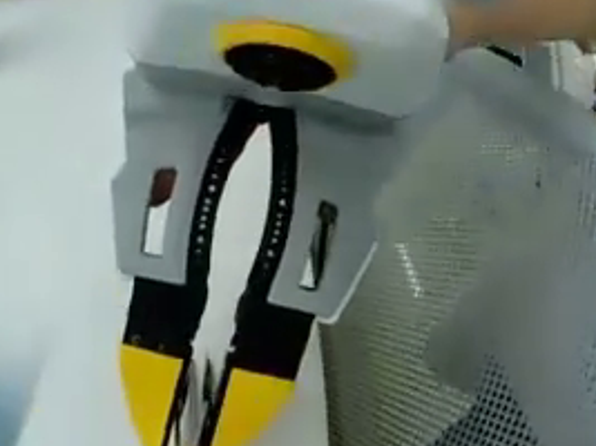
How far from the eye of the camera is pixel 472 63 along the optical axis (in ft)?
0.96

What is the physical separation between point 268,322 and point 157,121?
6.9cm

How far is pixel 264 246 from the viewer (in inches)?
5.69

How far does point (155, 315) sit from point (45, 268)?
142 millimetres

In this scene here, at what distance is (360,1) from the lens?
7.4 centimetres

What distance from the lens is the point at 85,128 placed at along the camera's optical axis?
1.311ft

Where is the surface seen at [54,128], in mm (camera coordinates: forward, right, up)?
(392, -220, 95)

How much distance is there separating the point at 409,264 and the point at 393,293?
0.062 feet

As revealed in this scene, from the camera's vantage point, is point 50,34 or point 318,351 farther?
point 50,34

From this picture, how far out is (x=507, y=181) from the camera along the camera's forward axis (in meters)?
0.23

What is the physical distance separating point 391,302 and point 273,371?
13.6 centimetres

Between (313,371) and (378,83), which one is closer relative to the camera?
(378,83)

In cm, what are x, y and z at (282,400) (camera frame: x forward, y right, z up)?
(14.5, -0.4, -5.7)

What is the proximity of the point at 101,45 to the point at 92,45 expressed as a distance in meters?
0.02

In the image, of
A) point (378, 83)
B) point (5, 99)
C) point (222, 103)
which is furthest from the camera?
point (5, 99)

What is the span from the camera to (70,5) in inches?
39.37

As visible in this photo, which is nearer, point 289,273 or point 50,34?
point 289,273

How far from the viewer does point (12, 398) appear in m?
0.17

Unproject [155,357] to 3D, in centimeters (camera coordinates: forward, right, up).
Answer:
(13.8, -4.4, -4.2)

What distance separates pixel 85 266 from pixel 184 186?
147mm

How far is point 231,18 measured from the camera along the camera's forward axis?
3.01 inches

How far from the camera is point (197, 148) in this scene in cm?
13.4

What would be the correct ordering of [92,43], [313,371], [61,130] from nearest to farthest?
[313,371]
[61,130]
[92,43]
